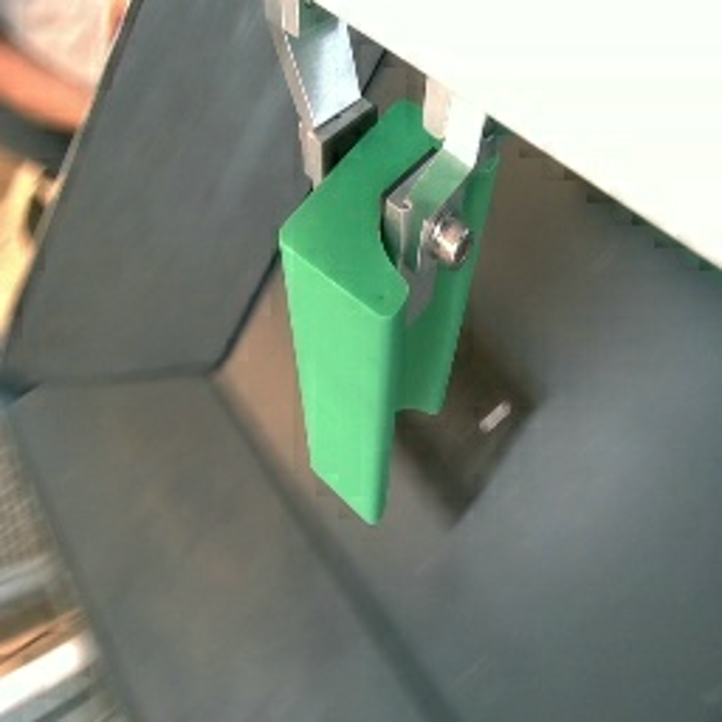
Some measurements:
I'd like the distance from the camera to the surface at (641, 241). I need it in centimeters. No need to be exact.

35

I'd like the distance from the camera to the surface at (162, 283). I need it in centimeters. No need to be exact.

49

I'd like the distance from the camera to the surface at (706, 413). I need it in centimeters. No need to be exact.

33

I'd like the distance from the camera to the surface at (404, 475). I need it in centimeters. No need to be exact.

43

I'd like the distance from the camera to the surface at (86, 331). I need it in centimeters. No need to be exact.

50

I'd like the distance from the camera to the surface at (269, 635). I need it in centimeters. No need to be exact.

42

